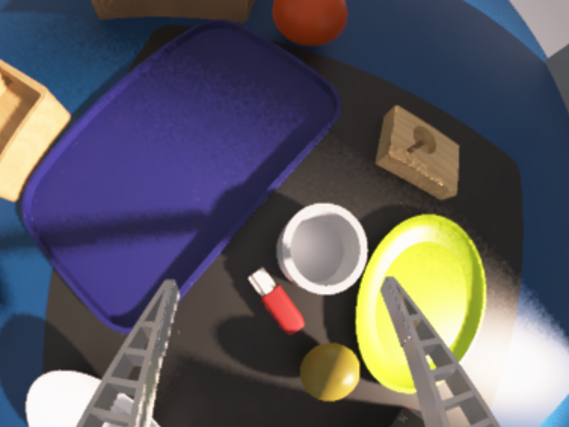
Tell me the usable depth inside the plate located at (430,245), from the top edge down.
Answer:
Approx. 0.9 cm
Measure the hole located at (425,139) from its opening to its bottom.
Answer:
Approx. 1.2 cm
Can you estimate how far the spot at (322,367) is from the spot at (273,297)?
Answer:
Approx. 5.4 cm
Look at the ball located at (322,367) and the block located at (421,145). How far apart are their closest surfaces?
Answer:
Approx. 14.2 cm
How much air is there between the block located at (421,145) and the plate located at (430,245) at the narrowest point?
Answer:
Approx. 2.1 cm
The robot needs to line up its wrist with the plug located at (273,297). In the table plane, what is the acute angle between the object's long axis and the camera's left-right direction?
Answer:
Approx. 54°
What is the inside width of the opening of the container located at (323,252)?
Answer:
Approx. 4.6 cm
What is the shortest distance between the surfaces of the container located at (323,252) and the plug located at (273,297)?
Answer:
Approx. 0.7 cm
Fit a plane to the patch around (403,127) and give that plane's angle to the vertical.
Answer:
Approx. 90°
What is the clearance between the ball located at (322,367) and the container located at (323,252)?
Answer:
Approx. 3.5 cm
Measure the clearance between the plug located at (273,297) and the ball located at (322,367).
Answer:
Approx. 1.6 cm
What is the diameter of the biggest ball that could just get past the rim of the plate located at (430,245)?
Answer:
Approx. 14.2 cm
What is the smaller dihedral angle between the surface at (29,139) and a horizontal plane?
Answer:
Approx. 90°
